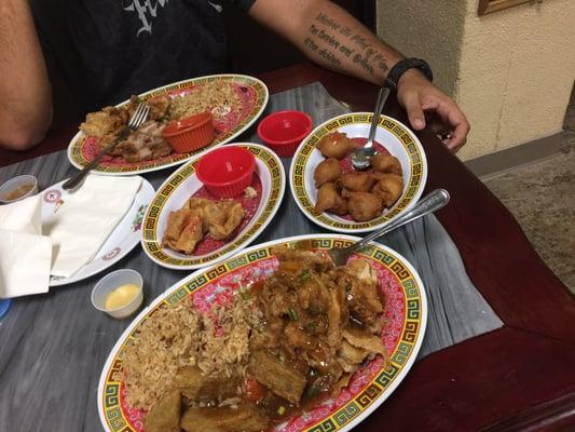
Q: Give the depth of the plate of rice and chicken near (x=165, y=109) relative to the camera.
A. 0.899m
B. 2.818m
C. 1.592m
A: A
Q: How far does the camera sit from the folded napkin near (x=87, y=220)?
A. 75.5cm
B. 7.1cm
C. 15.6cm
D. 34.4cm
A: A
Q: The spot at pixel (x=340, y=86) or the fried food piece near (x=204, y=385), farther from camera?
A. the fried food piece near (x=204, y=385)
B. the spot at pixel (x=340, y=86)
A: B
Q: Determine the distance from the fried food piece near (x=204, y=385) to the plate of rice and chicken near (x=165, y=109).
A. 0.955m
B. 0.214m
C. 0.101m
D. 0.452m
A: D
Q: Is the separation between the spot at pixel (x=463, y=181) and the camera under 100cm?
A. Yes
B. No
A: A
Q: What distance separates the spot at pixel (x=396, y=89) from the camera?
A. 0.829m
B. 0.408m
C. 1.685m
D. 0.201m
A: A
